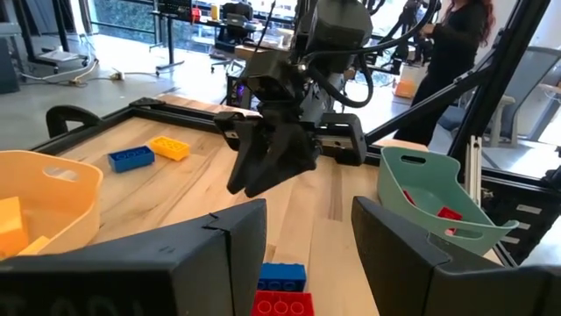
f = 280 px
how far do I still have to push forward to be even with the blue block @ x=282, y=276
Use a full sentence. Moving straight along its axis, the tool tip reaches the level of the blue block @ x=282, y=276 after 140 mm.
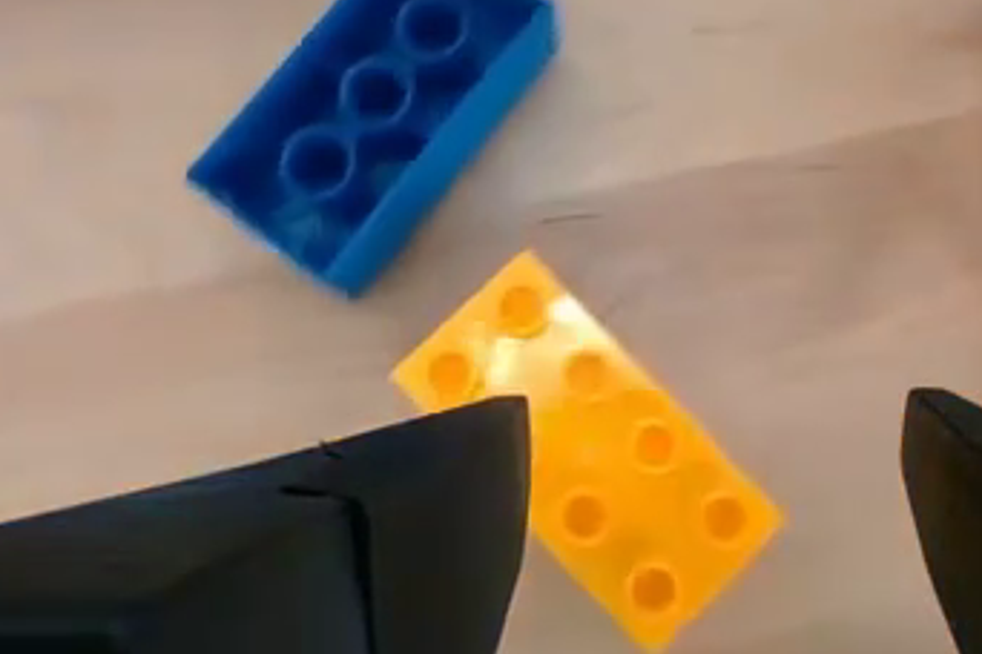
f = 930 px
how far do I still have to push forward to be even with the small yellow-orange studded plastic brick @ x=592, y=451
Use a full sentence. Moving straight along its axis, the tool tip reaches the level of the small yellow-orange studded plastic brick @ x=592, y=451 after 39 mm.
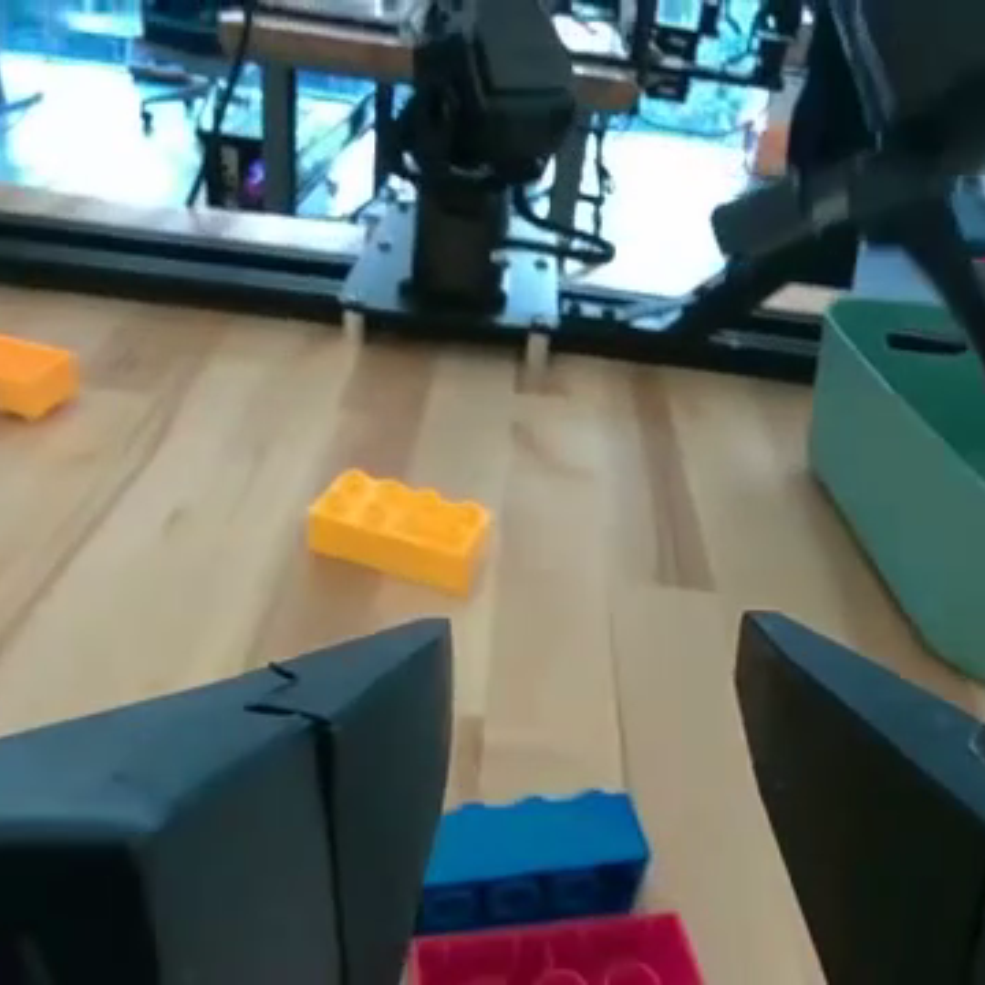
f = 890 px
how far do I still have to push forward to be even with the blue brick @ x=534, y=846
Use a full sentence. Moving straight along its axis, the tool tip reaches the level of the blue brick @ x=534, y=846 after 76 mm.
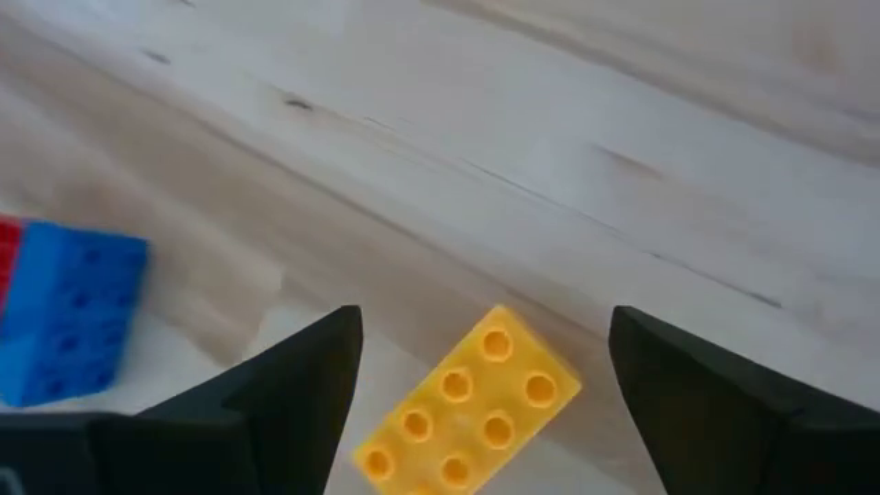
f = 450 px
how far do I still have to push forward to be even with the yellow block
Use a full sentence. Moving straight along its axis, the tool tip reaches the level of the yellow block after 6 mm.
